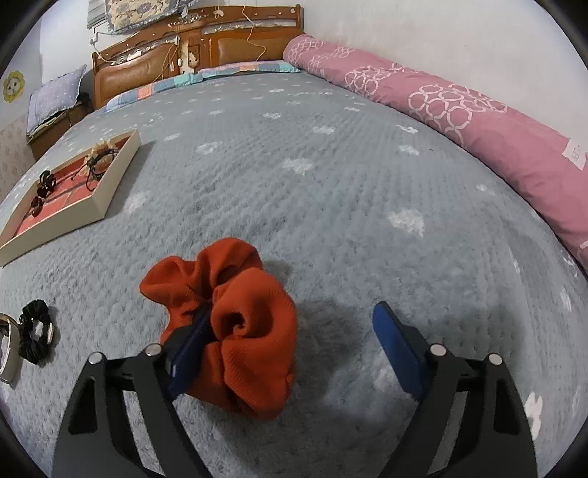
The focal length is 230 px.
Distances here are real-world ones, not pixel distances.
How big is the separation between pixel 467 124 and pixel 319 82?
2.357 feet

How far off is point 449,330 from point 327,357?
8.2 centimetres

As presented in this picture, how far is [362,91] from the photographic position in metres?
0.621

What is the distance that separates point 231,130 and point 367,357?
37.4 cm

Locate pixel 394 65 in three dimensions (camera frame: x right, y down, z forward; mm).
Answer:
(392, -692, 625)

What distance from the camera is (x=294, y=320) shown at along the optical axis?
79 mm

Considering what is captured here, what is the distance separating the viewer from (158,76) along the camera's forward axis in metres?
1.116

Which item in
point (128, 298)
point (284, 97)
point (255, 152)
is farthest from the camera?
point (284, 97)

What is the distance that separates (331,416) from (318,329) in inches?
2.02

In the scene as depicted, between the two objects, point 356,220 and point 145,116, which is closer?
point 356,220

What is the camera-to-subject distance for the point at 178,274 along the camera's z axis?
11.4 cm

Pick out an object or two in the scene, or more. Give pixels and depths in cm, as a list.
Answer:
- grey bed (331,184): 22.5 cm
- orange scrunchie (235,324): 8.5 cm

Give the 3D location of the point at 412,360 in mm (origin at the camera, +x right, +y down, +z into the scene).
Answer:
(42, 43, 65)

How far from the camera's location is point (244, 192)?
0.708 feet

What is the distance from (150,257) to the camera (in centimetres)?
15.9

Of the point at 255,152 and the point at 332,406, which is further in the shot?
the point at 255,152

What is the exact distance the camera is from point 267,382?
74 mm

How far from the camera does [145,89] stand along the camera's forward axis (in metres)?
0.934
